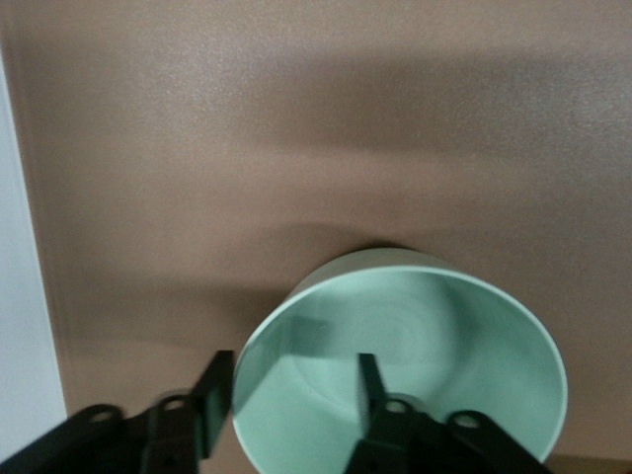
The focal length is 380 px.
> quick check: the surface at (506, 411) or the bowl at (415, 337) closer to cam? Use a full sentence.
Out of the surface at (506, 411) and the bowl at (415, 337), closest to the camera is the surface at (506, 411).
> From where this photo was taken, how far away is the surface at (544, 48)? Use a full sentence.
From the lens, the surface at (544, 48) is about 5.3 inches away.
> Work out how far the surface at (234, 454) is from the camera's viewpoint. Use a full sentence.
The range from the camera to the surface at (234, 454) is 8.2 inches.
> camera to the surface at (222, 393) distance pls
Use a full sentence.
The z-distance from the camera to the surface at (222, 393) is 5.6 inches.
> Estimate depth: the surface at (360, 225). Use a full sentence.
The estimated depth of the surface at (360, 225) from the camera is 6.3 inches.
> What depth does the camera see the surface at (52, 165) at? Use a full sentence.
The surface at (52, 165) appears at a camera distance of 6.2 inches.
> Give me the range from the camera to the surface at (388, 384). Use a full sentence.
Measured from the camera, the surface at (388, 384) is 7.3 inches away.
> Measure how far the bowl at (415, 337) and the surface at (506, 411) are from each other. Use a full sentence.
From the bowl at (415, 337) to the surface at (506, 411) it is 1.8 inches.
